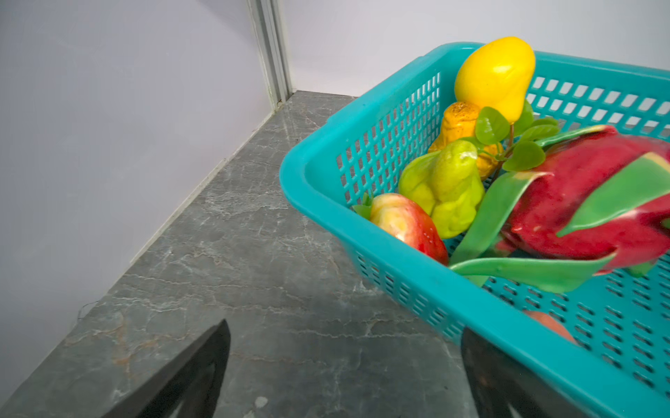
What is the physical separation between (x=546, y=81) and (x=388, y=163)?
0.142 metres

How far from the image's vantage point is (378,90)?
18.6cm

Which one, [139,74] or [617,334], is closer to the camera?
[617,334]

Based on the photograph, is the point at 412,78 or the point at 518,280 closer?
the point at 518,280

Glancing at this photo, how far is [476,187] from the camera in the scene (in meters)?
0.164

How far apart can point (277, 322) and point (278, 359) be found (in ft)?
0.075

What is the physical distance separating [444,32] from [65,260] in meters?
0.501

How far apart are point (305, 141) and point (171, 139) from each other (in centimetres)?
22.2

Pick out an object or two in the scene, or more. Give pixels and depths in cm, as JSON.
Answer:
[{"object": "dragon fruit", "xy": [587, 202], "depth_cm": 12.9}, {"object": "yellow fruit", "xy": [494, 77], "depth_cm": 16.7}]

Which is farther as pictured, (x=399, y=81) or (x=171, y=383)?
(x=399, y=81)

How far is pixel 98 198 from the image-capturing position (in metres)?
0.217

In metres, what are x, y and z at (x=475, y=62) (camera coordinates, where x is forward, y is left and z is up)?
(0.174, -0.101, 0.099)

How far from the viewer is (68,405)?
153 millimetres

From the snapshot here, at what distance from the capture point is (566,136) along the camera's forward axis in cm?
15.8

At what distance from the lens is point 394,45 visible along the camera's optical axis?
37.7cm

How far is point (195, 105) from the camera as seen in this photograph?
11.92 inches

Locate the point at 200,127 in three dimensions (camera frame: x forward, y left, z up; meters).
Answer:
(0.314, 0.185, 0.098)

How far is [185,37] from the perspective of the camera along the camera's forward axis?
0.279 m
